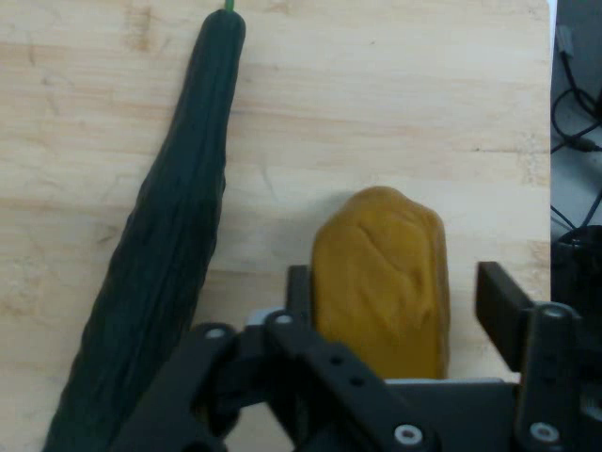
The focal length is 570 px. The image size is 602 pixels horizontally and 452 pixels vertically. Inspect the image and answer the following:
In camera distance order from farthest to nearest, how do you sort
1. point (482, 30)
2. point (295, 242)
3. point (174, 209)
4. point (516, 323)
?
1. point (482, 30)
2. point (295, 242)
3. point (174, 209)
4. point (516, 323)

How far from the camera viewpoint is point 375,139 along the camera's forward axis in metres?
0.260

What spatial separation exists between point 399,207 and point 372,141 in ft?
0.211

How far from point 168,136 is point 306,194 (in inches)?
2.53

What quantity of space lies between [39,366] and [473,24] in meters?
0.247

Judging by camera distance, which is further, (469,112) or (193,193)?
(469,112)

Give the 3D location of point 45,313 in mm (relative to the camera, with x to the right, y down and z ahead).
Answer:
(-107, 37, 240)

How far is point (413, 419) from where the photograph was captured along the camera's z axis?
0.316 feet

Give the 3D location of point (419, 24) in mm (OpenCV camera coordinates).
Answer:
(56, -96, 273)

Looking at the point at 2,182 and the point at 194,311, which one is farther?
the point at 2,182

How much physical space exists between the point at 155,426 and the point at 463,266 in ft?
0.575

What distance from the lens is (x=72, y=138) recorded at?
25.7 cm

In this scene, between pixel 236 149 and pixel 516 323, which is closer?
pixel 516 323

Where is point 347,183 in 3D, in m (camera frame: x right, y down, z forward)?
(0.021, -0.019, 0.256)

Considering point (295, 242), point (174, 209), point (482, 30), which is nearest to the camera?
point (174, 209)

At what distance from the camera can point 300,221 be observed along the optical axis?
251 millimetres

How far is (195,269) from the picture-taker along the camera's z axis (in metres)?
0.224

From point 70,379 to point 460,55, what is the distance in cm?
21.8

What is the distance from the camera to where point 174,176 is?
229mm

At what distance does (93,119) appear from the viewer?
10.22 inches

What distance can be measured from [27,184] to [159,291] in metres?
0.088

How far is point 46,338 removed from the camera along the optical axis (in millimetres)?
238

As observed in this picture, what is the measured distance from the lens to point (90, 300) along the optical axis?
24.2 centimetres
